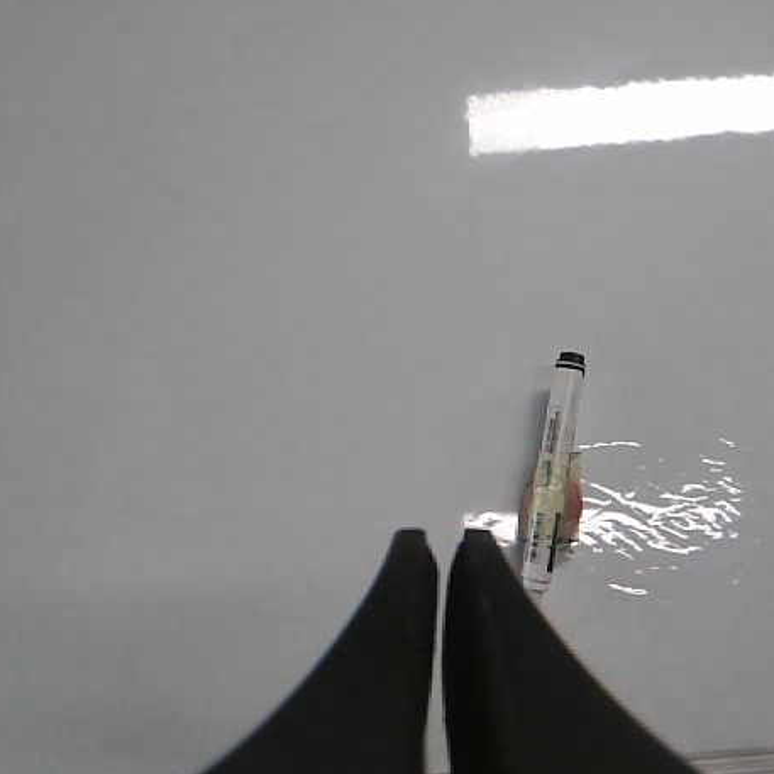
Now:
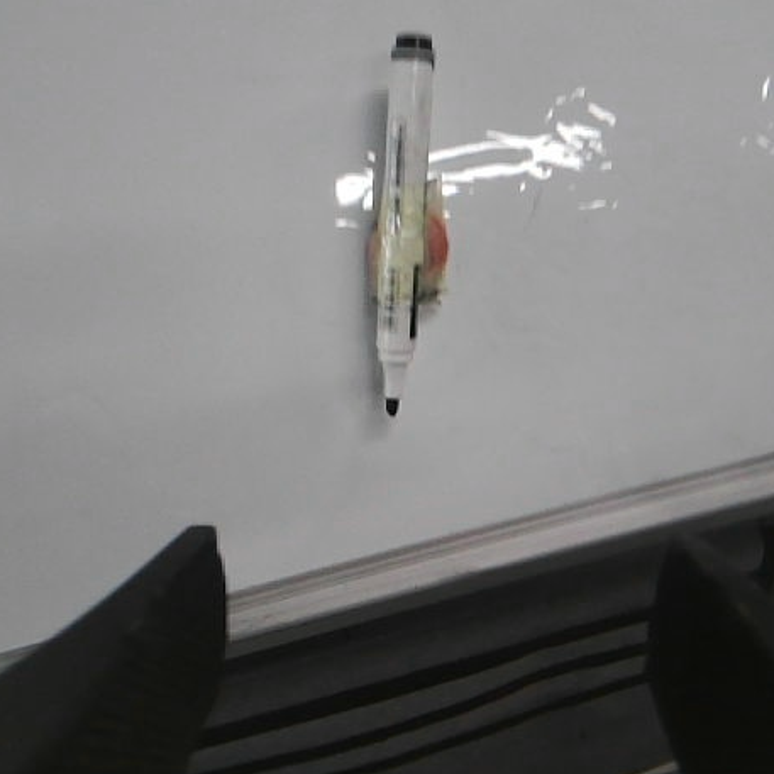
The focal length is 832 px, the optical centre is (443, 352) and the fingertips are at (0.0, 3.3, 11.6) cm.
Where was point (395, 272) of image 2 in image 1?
[541, 516]
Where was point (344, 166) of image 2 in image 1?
[511, 440]
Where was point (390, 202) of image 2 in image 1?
[543, 463]
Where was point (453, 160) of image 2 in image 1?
[597, 453]
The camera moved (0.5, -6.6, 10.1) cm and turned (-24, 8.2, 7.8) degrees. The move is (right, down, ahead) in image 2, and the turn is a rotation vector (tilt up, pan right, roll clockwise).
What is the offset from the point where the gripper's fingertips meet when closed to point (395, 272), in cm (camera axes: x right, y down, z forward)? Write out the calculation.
Match in image 1: (541, 516)
Lens distortion: small
Without the rotation = (541, 516) rotated by (24, -8.2, -7.8) degrees = (418, 156)
Disparity in y = 156 - 272 = -116 px
Pixels from centre = 156 - 352 = -196 px
Depth = (focal length * move down - pixels from centre * move ahead) / disparity = (832 * (-6.6) - (-196) * 10.1) / (-116) = (-5491.2 - (-1979.6)) / (-116) = -3511.6 / (-116) = 30.3 cm
Right of the camera = (x - centre x) * depth / focal length = (395 - 443) * 30.3 / 832 = -1.7 cm
Down from the camera = (y - centre y) * depth / focal length = (272 - 352) * 30.3 / 832 = -2.9 cm
From the fingertips = (right, down, depth) - fingertips = (-1.7, -2.9, 30.3) - (0.0, 3.3, 11.6) = (-1.7, -6.2, 18.7) cm
Between the fingers? no
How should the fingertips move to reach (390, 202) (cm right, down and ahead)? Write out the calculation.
Match in image 1: (543, 463)
Lens distortion: small
Without the rotation = (543, 463) rotated by (24, -8.2, -7.8) degrees = (413, 101)
Disparity in y = 101 - 202 = -101 px
Pixels from centre = 101 - 352 = -251 px
Depth = (focal length * move down - pixels from centre * move ahead) / disparity = (832 * (-6.6) - (-251) * 10.1) / (-101) = (-5491.2 - (-2535.1)) / (-101) = -2956.1 / (-101) = 29.3 cm
Right of the camera = (x - centre x) * depth / focal length = (390 - 443) * 29.3 / 832 = -1.9 cm
Down from the camera = (y - centre y) * depth / focal length = (202 - 352) * 29.3 / 832 = -5.3 cm
From the fingertips = (right, down, depth) - fingertips = (-1.9, -5.3, 29.3) - (0.0, 3.3, 11.6) = (-1.9, -8.6, 17.7) cm
Between the fingers? no
